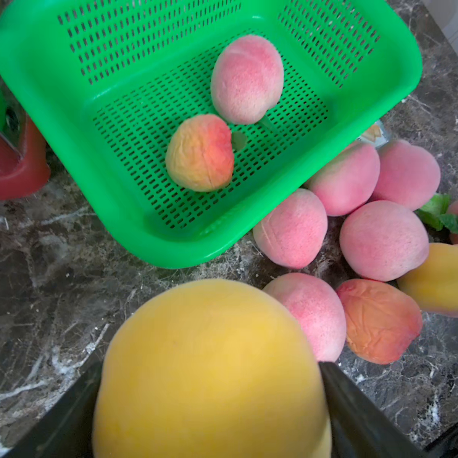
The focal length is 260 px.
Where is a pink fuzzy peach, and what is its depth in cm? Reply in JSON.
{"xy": [303, 293], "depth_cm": 22.4}
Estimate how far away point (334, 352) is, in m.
0.218
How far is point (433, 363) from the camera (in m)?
0.302
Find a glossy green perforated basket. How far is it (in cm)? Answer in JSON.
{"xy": [105, 67], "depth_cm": 29.1}
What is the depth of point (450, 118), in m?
0.403
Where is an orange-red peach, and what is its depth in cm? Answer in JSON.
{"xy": [199, 159], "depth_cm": 24.1}
